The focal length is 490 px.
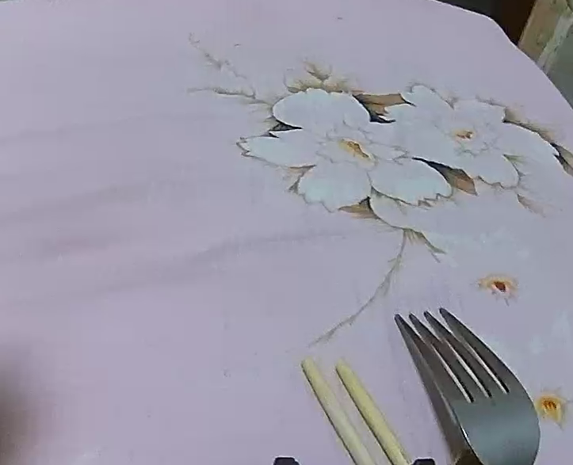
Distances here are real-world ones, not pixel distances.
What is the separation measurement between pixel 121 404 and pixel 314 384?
57 millimetres

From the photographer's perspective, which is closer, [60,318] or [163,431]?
[163,431]

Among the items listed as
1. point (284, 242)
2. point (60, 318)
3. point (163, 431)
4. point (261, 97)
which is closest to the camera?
point (163, 431)

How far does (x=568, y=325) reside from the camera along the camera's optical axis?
0.523ft

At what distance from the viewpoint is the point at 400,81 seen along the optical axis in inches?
11.18

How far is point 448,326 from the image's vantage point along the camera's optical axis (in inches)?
5.98

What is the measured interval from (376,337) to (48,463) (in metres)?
0.108

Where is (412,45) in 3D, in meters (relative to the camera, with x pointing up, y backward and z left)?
(0.138, -0.325, -0.084)

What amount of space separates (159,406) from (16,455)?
47 mm

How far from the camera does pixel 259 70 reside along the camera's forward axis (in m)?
0.275

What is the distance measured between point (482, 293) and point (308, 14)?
25.9 centimetres

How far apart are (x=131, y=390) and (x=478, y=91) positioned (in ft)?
0.877

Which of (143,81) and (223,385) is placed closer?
(223,385)

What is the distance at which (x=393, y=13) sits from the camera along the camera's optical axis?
0.360 m

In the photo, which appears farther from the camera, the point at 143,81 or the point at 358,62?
the point at 358,62

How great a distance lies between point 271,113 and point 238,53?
0.239ft

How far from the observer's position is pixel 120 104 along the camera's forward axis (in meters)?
0.240

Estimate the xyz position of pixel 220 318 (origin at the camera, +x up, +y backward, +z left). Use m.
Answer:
(-0.027, -0.152, 0.021)

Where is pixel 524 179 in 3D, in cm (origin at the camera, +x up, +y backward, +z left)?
(3.2, -22.7, -11.8)

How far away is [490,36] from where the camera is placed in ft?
1.180

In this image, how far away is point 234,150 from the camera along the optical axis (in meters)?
0.217

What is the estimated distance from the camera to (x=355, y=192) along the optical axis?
0.662ft

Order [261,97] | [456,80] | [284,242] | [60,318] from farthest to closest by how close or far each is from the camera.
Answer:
[456,80] → [261,97] → [284,242] → [60,318]
